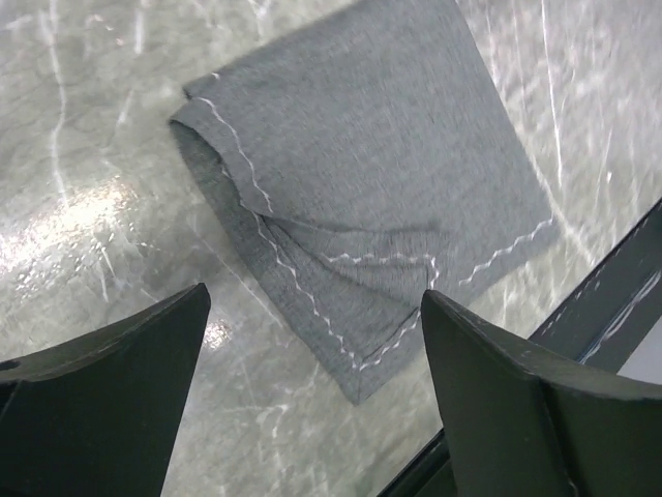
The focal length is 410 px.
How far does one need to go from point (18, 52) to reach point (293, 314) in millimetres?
222

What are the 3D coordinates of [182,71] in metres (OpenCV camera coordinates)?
(-0.093, -0.113, 0.254)

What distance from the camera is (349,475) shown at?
31.7cm

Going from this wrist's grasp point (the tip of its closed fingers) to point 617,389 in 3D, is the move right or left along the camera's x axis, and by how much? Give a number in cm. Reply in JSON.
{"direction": "right", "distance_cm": 5.2}

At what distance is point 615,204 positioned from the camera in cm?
44.8

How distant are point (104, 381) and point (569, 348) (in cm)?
45.5

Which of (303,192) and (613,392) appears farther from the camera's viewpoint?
(303,192)

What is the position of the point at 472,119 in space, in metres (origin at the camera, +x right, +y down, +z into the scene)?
(0.124, -0.114, 0.351)

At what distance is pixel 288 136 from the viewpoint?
28.3cm

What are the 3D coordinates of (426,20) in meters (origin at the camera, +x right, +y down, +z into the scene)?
(0.080, -0.189, 0.329)

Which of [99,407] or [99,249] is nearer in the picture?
[99,407]

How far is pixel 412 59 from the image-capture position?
32.4 cm

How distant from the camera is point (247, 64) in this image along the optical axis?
0.27 m

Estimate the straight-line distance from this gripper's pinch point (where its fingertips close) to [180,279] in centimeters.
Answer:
14.1

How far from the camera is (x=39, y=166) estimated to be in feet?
0.73

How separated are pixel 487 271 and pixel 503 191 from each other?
0.245 ft

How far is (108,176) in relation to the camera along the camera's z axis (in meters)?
0.24

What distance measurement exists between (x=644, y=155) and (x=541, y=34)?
20.6cm

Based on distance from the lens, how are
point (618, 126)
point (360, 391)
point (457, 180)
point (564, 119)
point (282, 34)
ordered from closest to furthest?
point (282, 34), point (360, 391), point (457, 180), point (564, 119), point (618, 126)

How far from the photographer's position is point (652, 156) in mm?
474

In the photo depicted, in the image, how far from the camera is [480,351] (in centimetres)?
9.3

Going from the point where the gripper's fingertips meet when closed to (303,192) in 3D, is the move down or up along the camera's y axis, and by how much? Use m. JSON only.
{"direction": "up", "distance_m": 0.060}

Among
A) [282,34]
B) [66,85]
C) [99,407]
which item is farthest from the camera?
[282,34]

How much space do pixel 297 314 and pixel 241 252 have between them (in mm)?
60

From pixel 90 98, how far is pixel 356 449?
0.30m

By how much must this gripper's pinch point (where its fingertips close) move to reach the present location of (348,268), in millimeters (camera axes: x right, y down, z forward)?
(20, -4, 157)

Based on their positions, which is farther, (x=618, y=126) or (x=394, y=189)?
(x=618, y=126)
